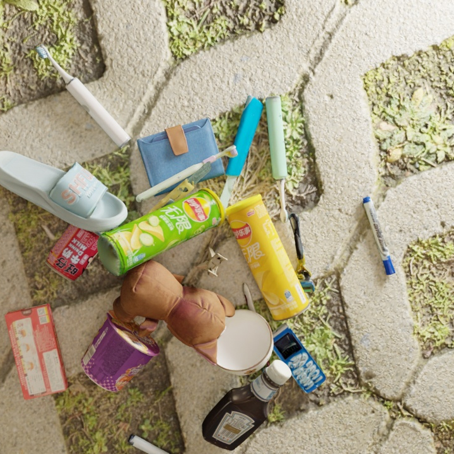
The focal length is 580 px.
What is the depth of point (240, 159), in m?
1.005
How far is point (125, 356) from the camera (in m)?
0.919
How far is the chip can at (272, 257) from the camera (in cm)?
99.6
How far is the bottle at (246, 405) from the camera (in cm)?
97.1
